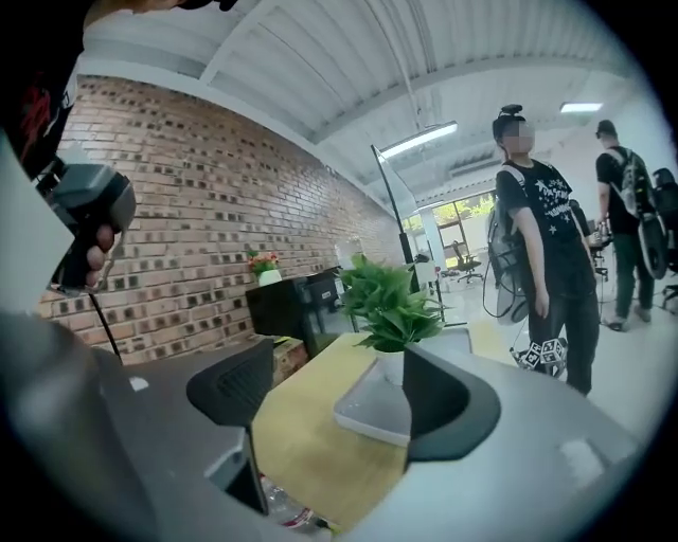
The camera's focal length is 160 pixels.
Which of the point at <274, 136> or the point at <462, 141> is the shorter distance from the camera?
The nearer to the camera, of the point at <274, 136> and the point at <462, 141>, is the point at <274, 136>.

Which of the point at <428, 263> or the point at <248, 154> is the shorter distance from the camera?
The nearer to the camera, of the point at <428, 263> and the point at <248, 154>, is the point at <428, 263>.

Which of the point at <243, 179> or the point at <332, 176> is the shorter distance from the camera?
The nearer to the camera, of the point at <243, 179> and the point at <332, 176>, is the point at <243, 179>.

